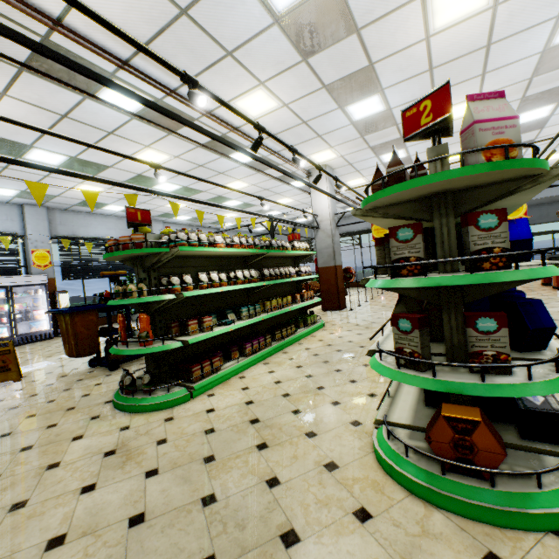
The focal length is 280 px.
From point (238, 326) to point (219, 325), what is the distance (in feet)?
0.94

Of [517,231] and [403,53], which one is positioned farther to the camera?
[403,53]

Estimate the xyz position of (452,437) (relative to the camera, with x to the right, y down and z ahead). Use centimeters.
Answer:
(103, 95, 168)

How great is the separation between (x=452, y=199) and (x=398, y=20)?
4065 mm

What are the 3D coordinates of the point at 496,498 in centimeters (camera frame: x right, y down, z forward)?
(117, 118, 151)

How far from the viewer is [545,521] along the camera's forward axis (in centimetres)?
143

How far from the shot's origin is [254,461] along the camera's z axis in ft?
7.24

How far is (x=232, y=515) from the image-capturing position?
172 centimetres

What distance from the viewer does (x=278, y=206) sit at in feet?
48.1

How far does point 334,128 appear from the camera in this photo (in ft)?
23.4

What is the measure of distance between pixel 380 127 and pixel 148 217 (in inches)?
253

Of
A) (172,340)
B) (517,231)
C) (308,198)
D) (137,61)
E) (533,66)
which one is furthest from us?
(308,198)

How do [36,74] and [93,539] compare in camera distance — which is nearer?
[93,539]

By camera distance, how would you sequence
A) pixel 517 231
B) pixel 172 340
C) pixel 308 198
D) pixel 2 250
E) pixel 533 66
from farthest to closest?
pixel 308 198 > pixel 2 250 > pixel 533 66 > pixel 172 340 > pixel 517 231

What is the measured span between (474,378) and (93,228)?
1459cm

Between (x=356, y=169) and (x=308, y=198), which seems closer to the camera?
(x=356, y=169)

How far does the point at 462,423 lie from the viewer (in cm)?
164

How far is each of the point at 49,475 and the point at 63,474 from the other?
4.8 inches

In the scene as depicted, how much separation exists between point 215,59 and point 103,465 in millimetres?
5574

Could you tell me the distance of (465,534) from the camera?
4.77 ft

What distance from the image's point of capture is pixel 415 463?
5.90 feet

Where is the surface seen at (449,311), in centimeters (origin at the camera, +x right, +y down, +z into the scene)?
(114, 21, 187)

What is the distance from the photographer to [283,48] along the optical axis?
4.43 m
